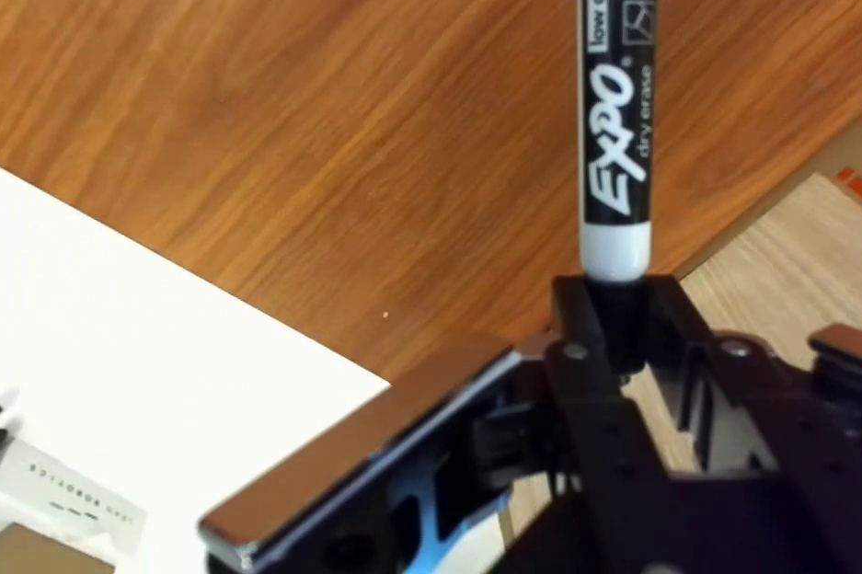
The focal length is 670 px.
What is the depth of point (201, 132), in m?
0.260
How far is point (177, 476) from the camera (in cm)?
129.5
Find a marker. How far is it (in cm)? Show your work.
Location: (614, 149)
Endpoints: (579, 97), (652, 97)
Size in pixels = 652 - 579 = 73 px
Physical size ≈ 1.6 cm
Distance from the camera = focal length × physical size / size in pixels = 670 × 1.6 / 73 = 14.7 cm
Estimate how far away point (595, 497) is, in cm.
8.6
